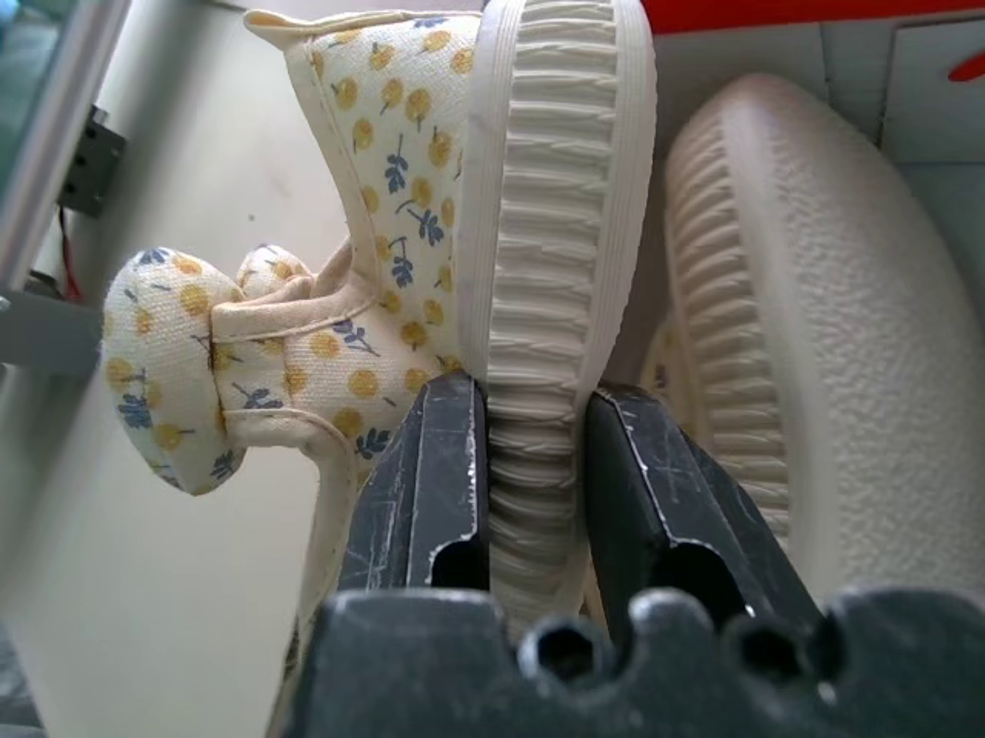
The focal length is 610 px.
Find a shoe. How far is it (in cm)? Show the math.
Location: (562, 100)
Endpoints: (458, 305), (619, 320)
Size in pixels = sqrt((619 - 458)^2 + (320 - 305)^2) = 162 px
Physical size: about 2.3 cm
Depth = focal length * physical size / size in pixels = 610 * 2.3 / 162 = 8.7 cm
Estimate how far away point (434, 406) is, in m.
0.081
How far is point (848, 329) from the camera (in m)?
0.107
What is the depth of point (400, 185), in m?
0.116
